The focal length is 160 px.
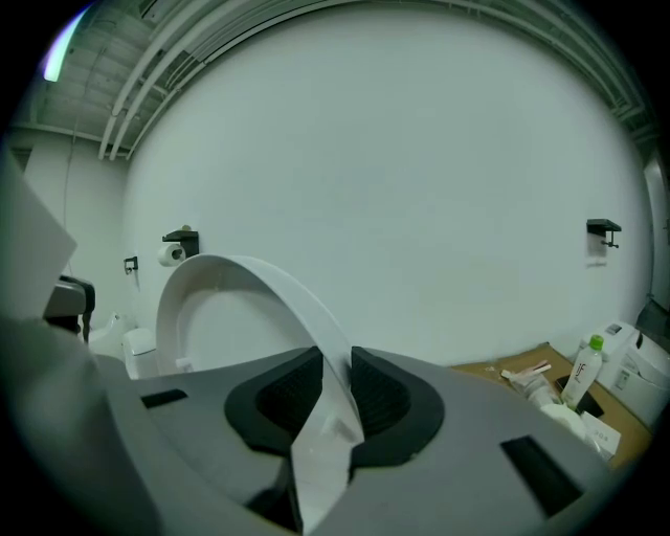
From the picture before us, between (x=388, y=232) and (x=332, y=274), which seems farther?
(x=332, y=274)

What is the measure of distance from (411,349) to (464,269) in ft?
0.80

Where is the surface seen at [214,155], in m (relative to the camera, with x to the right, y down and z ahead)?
(-0.492, -0.459, 0.454)

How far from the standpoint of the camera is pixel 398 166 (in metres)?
0.33

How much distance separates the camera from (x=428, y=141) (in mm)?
304

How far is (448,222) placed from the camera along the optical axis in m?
0.32

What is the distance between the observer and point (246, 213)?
17.27 inches

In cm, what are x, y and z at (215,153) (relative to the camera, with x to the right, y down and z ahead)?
(-48.8, -46.7, 45.2)

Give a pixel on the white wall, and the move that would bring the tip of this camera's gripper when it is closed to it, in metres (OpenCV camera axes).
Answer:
(398, 177), offset (0.155, -0.276, 0.229)

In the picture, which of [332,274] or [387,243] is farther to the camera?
[332,274]

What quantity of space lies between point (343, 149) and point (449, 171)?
27.5 centimetres

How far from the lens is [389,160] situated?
0.33 metres

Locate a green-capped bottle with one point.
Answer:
(579, 382)

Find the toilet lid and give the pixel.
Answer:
(251, 289)

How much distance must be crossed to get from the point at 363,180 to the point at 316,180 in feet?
0.40

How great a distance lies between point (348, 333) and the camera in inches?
15.89

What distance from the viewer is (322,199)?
0.38 metres

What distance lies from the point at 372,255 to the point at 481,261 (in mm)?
280

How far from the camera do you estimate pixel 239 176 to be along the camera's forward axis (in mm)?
433
